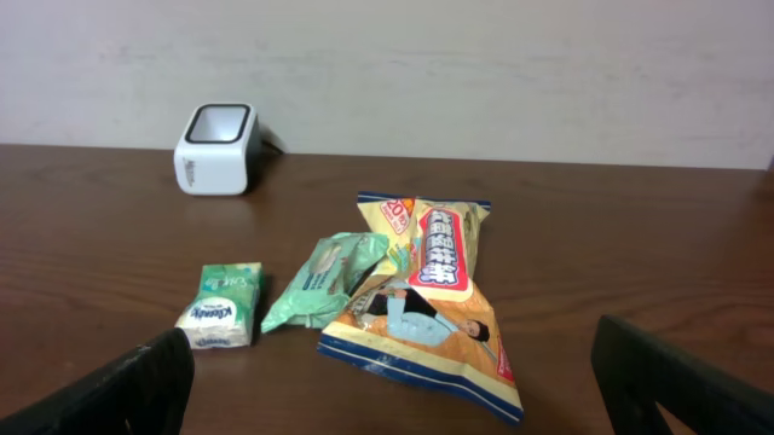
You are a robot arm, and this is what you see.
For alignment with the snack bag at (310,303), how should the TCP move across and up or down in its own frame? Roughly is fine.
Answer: 6 cm left / 11 cm down
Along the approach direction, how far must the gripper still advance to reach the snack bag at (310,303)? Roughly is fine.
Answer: 17 cm
